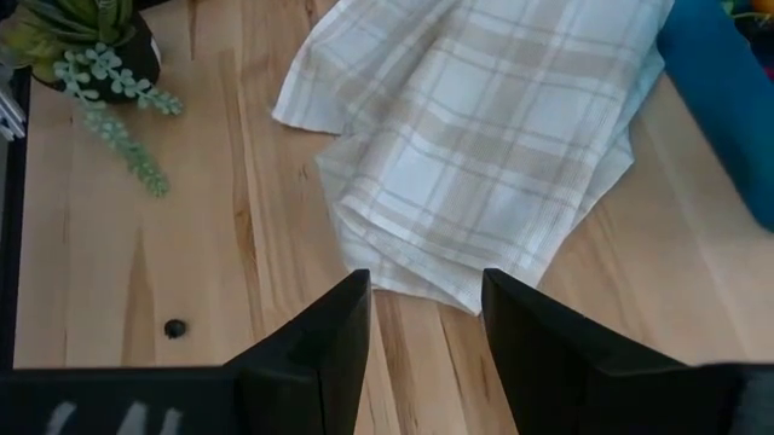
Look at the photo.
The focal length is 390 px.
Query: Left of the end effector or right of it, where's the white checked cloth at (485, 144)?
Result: Should be right.
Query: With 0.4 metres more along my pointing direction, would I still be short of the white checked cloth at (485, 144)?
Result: no
